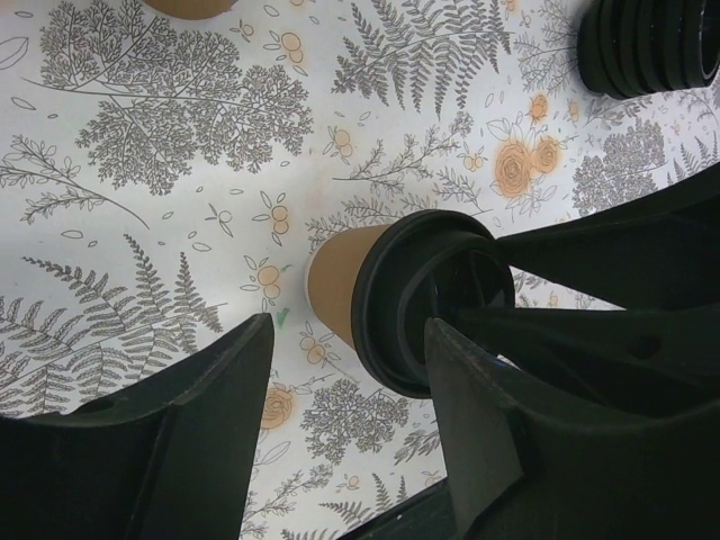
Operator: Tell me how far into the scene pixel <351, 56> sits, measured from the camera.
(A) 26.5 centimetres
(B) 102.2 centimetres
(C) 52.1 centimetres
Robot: A
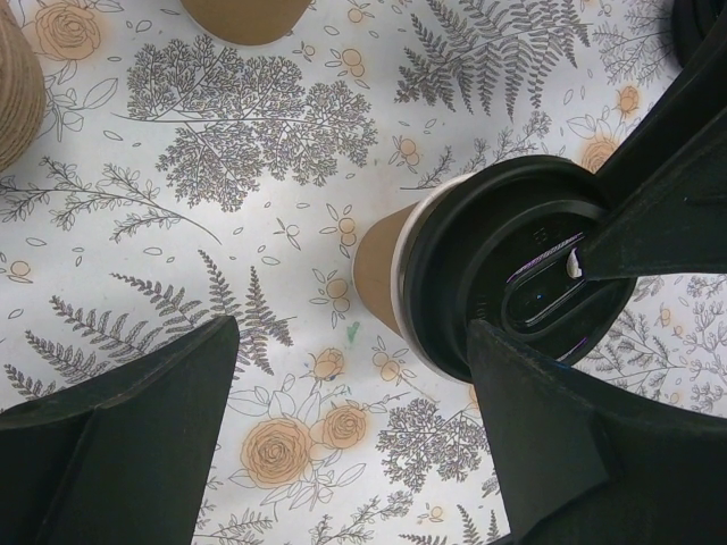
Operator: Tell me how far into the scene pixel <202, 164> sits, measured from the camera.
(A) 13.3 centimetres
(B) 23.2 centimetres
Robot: B
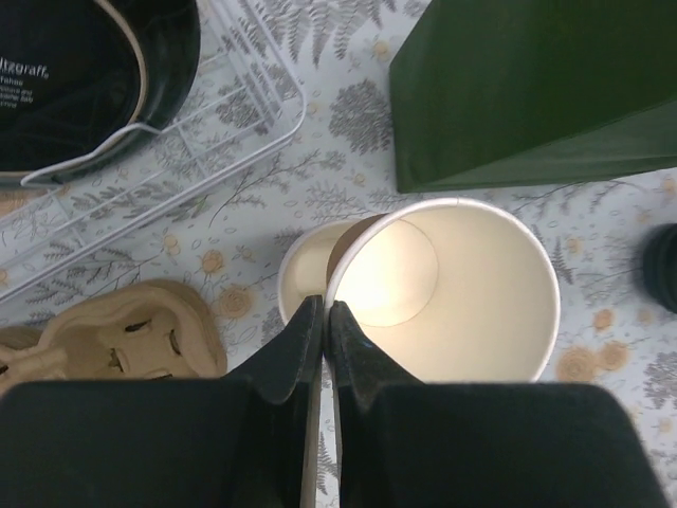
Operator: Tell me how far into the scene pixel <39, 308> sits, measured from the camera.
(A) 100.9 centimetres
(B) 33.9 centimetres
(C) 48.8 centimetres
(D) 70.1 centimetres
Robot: B
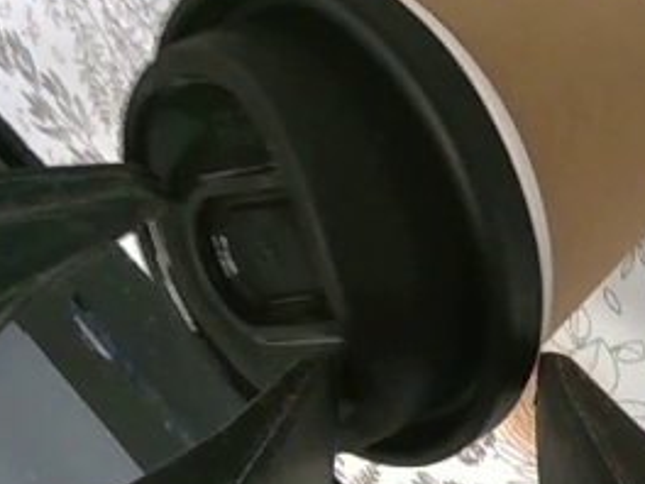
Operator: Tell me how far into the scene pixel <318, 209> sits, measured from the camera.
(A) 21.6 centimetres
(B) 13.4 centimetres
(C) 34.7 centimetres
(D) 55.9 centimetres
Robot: B
